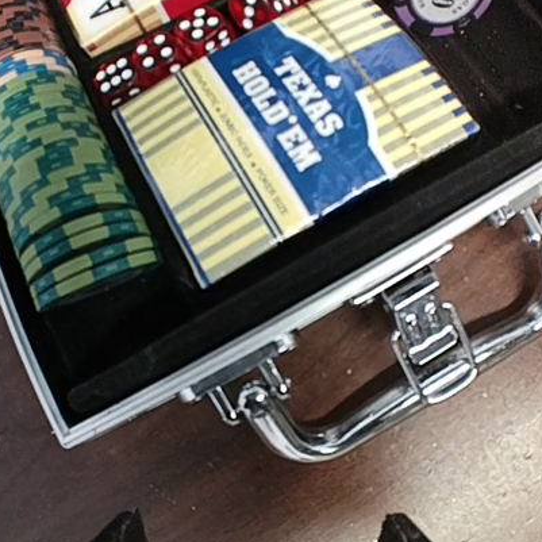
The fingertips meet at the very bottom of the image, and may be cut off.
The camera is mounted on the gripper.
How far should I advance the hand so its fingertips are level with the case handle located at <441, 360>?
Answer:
0.038 meters
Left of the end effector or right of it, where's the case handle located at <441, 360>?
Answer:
Right
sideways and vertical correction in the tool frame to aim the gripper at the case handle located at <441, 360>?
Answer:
0.049 meters right, 0.024 meters up
